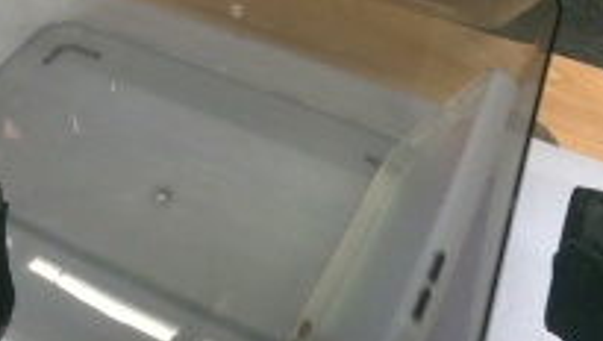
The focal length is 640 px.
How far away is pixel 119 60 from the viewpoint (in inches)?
12.49

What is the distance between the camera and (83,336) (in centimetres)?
18.8

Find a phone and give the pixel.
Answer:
(436,260)

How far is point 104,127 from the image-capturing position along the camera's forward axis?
0.288 m

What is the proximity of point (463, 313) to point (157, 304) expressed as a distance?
72 millimetres

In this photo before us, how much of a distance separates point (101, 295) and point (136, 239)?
0.337 ft

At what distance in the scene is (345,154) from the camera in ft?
0.981

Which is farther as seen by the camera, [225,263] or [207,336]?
[225,263]

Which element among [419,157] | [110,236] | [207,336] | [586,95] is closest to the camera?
[207,336]

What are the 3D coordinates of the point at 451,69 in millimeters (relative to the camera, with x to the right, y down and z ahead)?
(61, -42, 279)

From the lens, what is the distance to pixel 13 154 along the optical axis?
27.0 centimetres

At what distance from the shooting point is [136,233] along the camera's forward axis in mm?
255

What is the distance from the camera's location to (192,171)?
0.279 metres

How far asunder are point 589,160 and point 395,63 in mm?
108

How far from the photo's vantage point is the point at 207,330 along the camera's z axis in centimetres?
14.0

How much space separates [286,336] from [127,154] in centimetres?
10.9

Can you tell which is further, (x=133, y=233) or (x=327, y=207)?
(x=327, y=207)

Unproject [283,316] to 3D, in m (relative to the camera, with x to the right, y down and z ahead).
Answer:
(-0.007, 0.055, 0.243)
